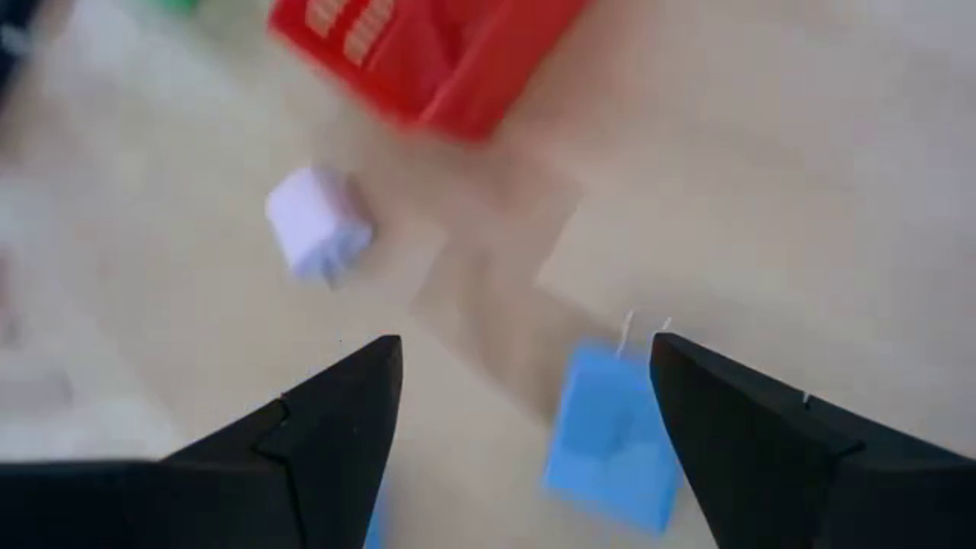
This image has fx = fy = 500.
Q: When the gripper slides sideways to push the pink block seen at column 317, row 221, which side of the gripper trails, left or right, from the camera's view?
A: Right
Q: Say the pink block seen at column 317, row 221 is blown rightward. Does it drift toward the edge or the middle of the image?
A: The middle
